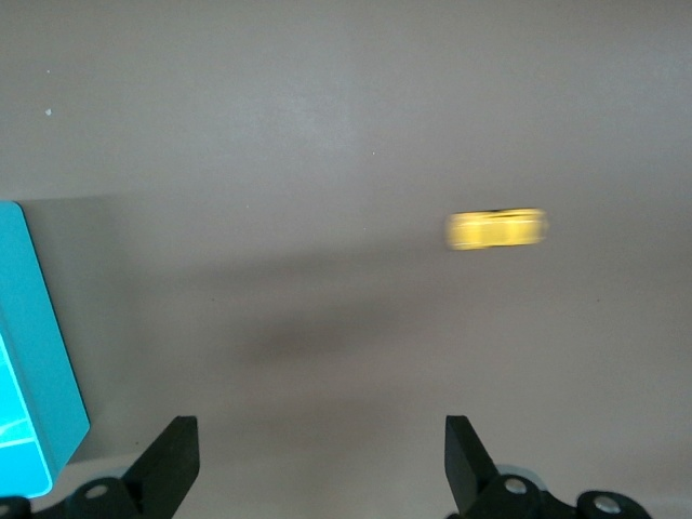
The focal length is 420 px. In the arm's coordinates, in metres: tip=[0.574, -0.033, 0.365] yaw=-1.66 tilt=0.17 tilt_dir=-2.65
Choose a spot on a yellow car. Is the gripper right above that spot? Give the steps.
Yellow car: pixel (505, 227)
Where the gripper would land: (313, 249)
Offset right in the image ≈ 0.241 m
Offset up in the image ≈ 0.019 m
Image right, in the arm's axes = (cos(yaw), sin(yaw)) = (cos(-1.66), sin(-1.66)) = (-0.089, -0.996)
Image up, in the arm's axes = (-sin(yaw), cos(yaw)) = (0.996, -0.089)
Move = offset right × image right + offset up × image up = 0.241 × (-0.089, -0.996) + 0.019 × (0.996, -0.089) = (-0.003, -0.242) m
Target = tip + move = (0.574, -0.033) + (-0.003, -0.242) = (0.571, -0.275) m
Length of the move = √((-0.003)² + (-0.242)²) = 0.242 m
Lined up (within 0.02 m)? 0.242 ≥ 0.02, so no
